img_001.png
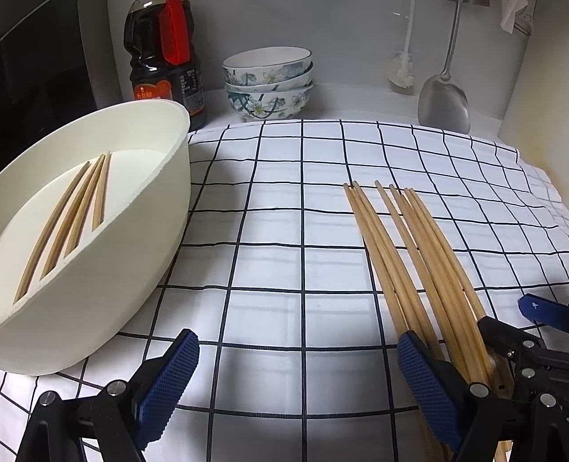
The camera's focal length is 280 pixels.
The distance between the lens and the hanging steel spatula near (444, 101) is 31.0 centimeters.
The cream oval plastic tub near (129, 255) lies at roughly 12.0 centimeters from the camera.
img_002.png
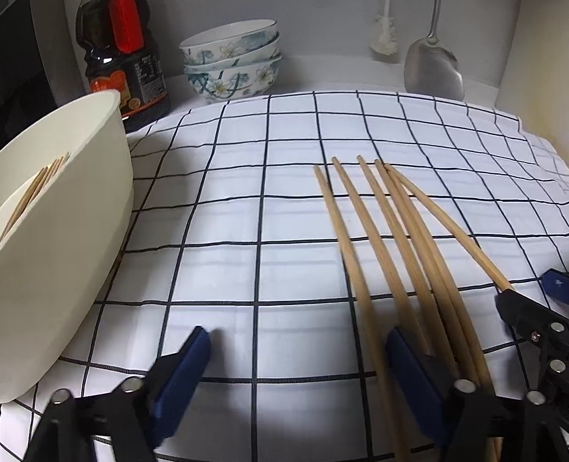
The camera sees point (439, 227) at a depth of 15.9 centimeters.
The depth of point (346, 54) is 33.9 centimeters.
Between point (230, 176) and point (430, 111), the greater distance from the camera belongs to point (430, 111).
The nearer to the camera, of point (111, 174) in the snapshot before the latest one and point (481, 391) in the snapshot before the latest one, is point (481, 391) in the snapshot before the latest one.
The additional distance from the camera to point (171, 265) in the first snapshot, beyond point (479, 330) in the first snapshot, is 4.8 centimeters.
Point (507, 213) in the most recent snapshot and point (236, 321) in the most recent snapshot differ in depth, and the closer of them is point (236, 321) in the most recent snapshot.
